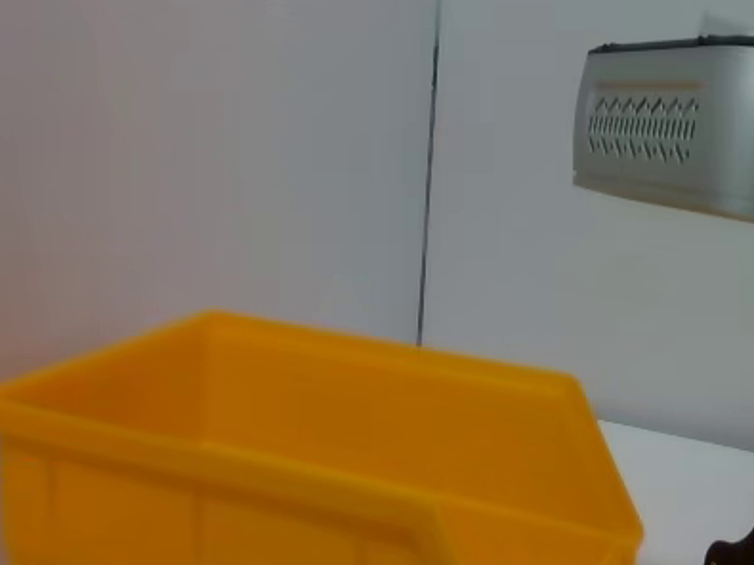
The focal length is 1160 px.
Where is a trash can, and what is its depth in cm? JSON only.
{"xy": [329, 491], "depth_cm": 36.9}
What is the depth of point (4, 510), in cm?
42.5
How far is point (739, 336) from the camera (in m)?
0.756
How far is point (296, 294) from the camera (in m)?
0.689
